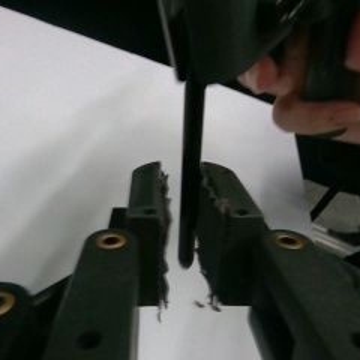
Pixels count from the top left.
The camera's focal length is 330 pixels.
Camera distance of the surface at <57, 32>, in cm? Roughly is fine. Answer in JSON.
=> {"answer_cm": 46}
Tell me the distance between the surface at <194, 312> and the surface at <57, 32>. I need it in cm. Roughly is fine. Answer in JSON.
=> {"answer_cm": 44}
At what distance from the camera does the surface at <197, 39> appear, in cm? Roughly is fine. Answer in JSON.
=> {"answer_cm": 8}
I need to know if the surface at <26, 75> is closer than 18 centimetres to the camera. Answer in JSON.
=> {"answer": false}
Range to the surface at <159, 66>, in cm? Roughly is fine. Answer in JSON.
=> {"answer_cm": 47}
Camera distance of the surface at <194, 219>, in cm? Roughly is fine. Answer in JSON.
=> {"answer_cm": 10}
